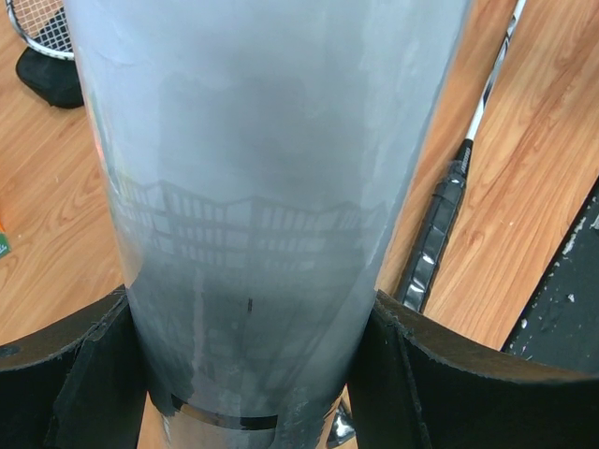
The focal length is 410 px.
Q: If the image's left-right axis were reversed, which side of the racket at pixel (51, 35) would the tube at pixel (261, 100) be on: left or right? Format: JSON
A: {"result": "left"}
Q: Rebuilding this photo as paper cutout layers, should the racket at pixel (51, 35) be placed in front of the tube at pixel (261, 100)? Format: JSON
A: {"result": "no"}
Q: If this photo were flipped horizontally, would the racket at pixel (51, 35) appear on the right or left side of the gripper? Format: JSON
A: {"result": "right"}
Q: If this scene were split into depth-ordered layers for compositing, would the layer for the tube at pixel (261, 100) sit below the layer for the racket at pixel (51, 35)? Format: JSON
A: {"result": "no"}
